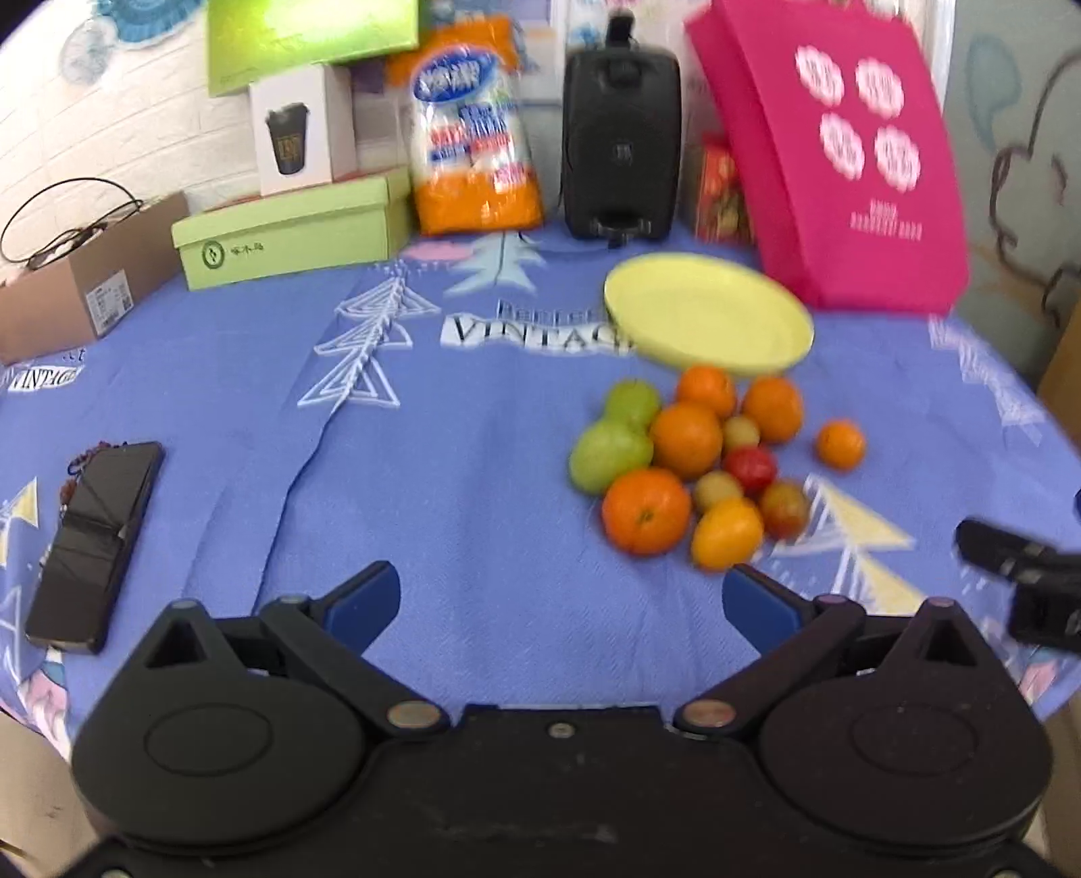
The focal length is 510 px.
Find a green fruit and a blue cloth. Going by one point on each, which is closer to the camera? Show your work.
Green fruit: at (609, 449), depth ≈ 26.7 cm
Blue cloth: at (403, 410), depth ≈ 32.3 cm
Depths: 26.7 < 32.3
Answer: green fruit
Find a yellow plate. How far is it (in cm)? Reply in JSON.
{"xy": [688, 309], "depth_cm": 43.9}
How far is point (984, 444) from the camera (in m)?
0.318
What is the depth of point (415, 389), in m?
0.340
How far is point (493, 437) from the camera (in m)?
0.306
